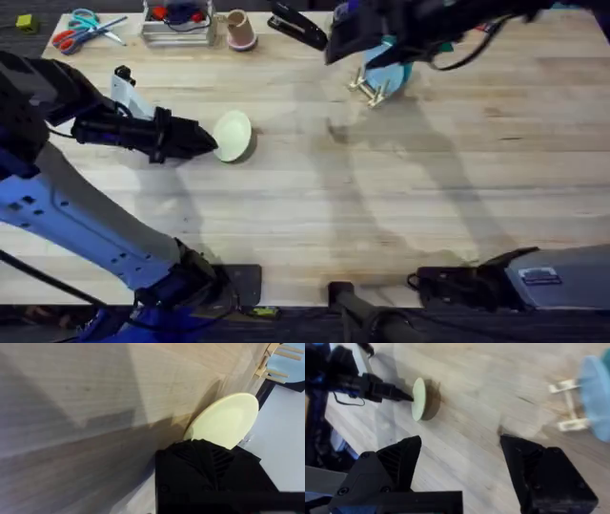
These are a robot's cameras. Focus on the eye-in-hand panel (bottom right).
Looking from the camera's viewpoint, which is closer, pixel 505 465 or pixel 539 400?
pixel 539 400

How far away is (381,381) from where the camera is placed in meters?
0.474

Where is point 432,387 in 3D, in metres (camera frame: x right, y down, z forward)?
(-0.072, -0.104, 0.469)

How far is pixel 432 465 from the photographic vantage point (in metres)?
0.482

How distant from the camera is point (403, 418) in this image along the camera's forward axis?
53.6 cm

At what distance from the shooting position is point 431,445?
0.479 metres

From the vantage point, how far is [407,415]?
526mm

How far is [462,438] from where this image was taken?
1.395 feet

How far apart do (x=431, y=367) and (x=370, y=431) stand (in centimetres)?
34.9

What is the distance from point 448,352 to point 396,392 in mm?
170

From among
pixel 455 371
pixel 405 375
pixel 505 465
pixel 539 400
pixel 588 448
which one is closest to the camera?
pixel 588 448

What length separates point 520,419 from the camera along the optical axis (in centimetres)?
35.1

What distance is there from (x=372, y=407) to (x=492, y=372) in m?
0.454

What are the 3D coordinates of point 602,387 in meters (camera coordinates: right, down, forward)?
(0.160, -0.044, 0.194)

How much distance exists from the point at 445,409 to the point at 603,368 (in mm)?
323

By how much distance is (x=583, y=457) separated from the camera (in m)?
0.296

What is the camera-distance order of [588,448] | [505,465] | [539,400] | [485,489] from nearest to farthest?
[588,448] < [539,400] < [505,465] < [485,489]

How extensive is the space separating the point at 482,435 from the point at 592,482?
0.701 feet

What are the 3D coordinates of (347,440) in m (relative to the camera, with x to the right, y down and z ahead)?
(-0.467, 0.063, 0.726)

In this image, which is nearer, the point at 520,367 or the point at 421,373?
the point at 520,367

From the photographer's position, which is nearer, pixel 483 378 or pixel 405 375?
pixel 483 378

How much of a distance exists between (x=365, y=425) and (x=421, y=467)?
30.9 centimetres

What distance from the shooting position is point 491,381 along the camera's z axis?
380 mm
